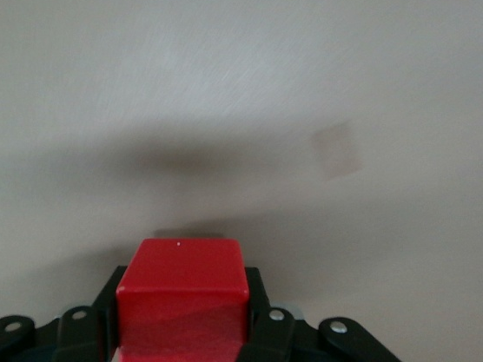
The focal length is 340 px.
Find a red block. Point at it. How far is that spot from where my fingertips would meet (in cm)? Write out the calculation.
Where the fingertips would meet: pixel (186, 284), depth ≈ 16.4 cm
Red block: pixel (182, 292), depth ≈ 12.3 cm
Forward = object depth − fingertip depth = 12.3 − 16.4 = -4.1 cm
Right of the fingertips ≈ 0.1 cm
Down from the fingertips ≈ -1.3 cm
Distance = √(forward² + right² + down²) = √((-4.1)² + 0.1² + (-1.3)²) = 4.3 cm
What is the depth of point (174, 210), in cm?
18.2
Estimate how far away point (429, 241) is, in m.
0.191
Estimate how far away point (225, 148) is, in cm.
17.9
